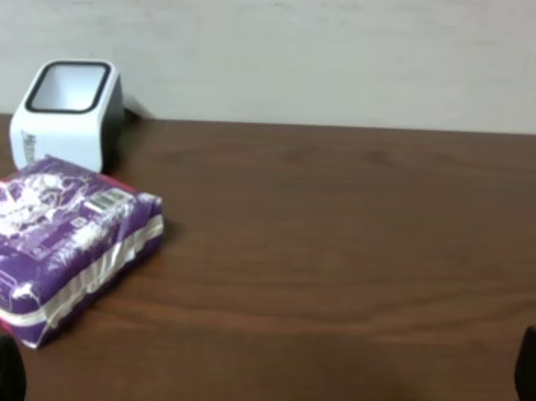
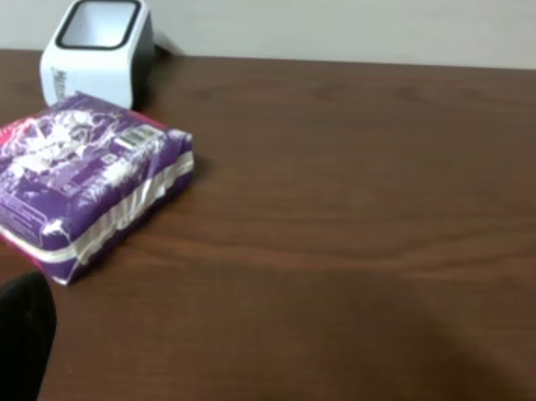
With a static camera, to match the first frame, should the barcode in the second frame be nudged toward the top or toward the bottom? toward the bottom
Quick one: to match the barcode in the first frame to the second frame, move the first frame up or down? up
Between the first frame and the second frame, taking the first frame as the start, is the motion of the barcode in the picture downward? no
